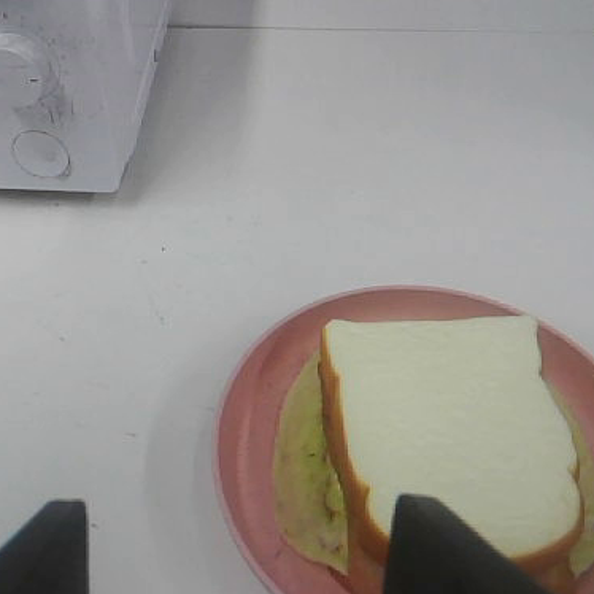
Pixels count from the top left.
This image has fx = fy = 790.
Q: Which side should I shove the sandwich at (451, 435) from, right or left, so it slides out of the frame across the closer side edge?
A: Left.
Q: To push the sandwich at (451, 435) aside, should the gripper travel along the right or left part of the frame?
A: Right.
